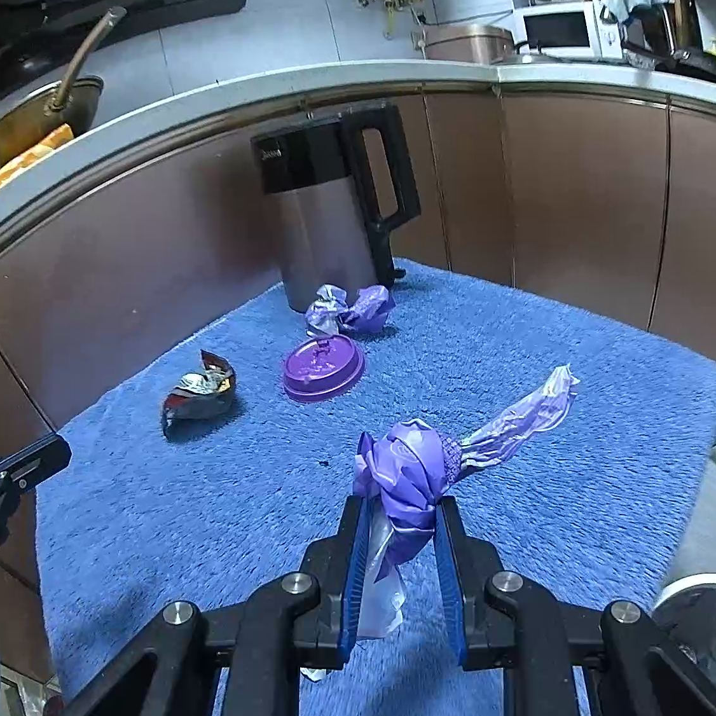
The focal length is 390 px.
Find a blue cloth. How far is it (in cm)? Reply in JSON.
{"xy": [145, 522], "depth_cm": 27.3}
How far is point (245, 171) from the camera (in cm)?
46.6
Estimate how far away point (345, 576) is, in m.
0.081
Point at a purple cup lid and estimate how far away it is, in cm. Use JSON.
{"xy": [318, 370], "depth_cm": 35.3}
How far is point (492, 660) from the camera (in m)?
0.064
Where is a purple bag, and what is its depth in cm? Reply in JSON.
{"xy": [407, 467], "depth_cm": 11.1}
